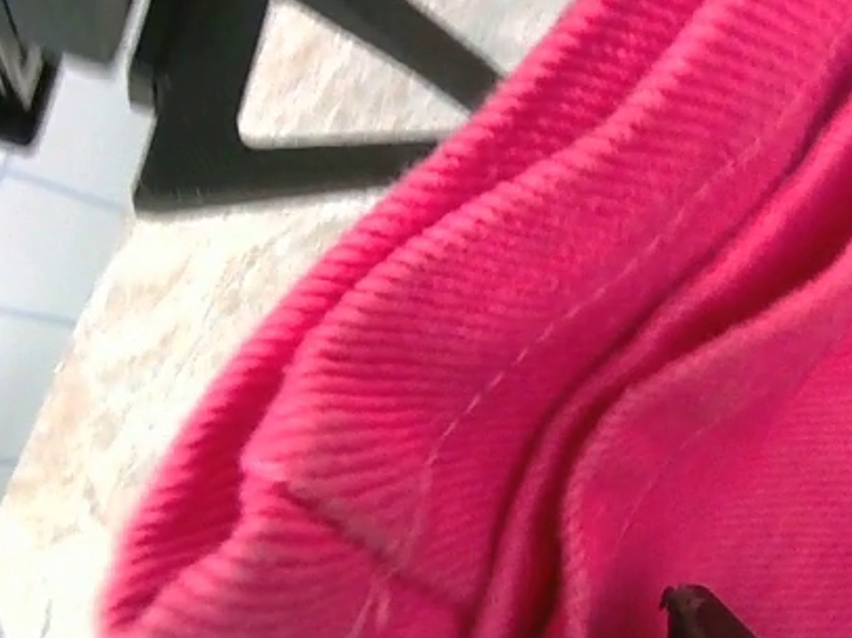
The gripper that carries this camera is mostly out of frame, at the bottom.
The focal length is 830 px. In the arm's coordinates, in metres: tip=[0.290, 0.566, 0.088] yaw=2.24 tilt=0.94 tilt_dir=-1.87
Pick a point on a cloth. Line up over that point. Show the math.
Cloth: at (664, 314)
Where the gripper would land: (533, 634)
Error right in the image: about 0.023 m
Error up in the image: about 0.032 m
Image right, in the arm's axes = (cos(yaw), sin(yaw)) = (cos(2.24), sin(2.24)) = (-0.620, 0.784)
Image up, in the arm's axes = (-sin(yaw), cos(yaw)) = (-0.784, -0.620)
Move = error right * image right + error up * image up = 0.023 * (-0.620, 0.784) + 0.032 * (-0.784, -0.620) = (-0.039, -0.002) m
Goal = tip + move = (0.290, 0.566) + (-0.039, -0.002) = (0.251, 0.564) m
Length of the move = sqrt((-0.039)^2 + (-0.002)^2) = 0.039 m
Lined up before moving (within 0.02 m)? 0.039 >= 0.02, so no
